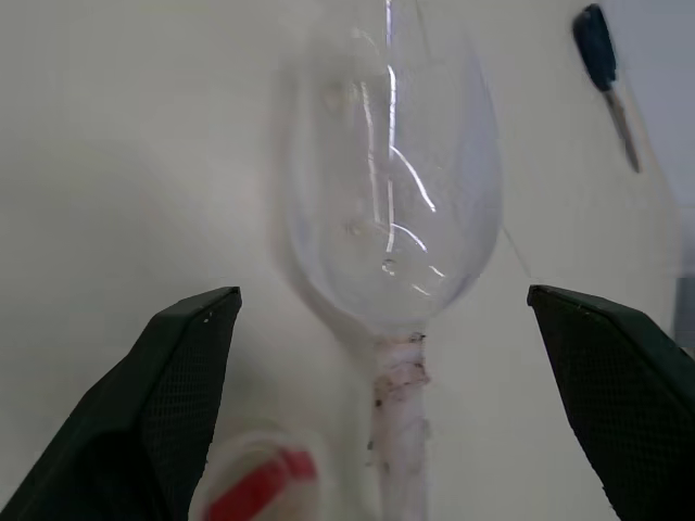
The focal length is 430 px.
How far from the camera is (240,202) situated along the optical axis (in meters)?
0.146

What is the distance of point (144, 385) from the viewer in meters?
0.061

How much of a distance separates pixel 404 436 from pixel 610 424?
0.077m

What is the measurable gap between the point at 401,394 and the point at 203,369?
8.1 centimetres

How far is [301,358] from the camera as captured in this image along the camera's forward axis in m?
0.150

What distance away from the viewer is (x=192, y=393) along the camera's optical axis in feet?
0.237

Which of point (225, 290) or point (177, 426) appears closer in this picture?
point (177, 426)

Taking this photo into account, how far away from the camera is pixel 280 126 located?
0.159 metres

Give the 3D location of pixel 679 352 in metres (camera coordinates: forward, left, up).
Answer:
(0.065, -0.052, -0.014)

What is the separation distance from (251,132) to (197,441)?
11.1cm

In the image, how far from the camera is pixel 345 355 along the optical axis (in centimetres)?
16.2

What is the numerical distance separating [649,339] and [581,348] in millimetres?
14

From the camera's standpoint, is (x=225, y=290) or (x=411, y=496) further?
(x=411, y=496)

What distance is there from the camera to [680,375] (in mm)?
60

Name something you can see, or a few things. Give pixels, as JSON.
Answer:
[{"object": "wine glass", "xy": [384, 206]}, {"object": "small red-and-white cap", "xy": [256, 484]}]

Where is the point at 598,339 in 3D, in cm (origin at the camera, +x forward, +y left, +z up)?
(7.4, -4.5, -1.4)

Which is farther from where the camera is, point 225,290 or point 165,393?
point 225,290

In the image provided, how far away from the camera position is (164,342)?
0.223ft
